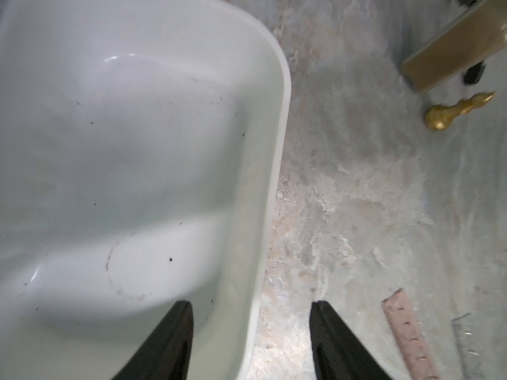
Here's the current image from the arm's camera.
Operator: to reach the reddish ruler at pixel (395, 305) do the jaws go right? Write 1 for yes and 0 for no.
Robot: 1
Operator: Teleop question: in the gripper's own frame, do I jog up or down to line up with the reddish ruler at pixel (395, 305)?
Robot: Move the gripper down.
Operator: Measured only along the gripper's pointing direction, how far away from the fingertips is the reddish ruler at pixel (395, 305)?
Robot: 87mm more.
